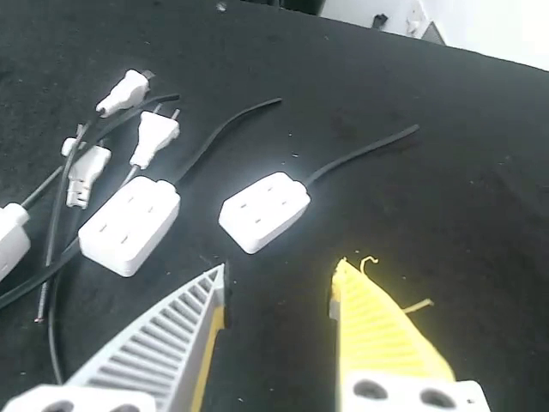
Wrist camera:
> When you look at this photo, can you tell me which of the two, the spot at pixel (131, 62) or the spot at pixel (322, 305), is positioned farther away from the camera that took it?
The spot at pixel (131, 62), it's more distant.
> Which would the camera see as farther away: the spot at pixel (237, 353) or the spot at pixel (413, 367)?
The spot at pixel (237, 353) is further.
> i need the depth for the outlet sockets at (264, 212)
Approximately 21.6 cm.
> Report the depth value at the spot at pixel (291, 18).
I'd estimate 38.6 cm.
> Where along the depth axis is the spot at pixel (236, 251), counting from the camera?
About 22.1 cm.
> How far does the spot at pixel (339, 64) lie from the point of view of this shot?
Somewhere near 35.7 cm.
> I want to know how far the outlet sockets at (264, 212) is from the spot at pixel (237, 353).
About 7.4 cm, straight-line.
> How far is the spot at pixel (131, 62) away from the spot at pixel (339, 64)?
Looks like 18.0 cm.
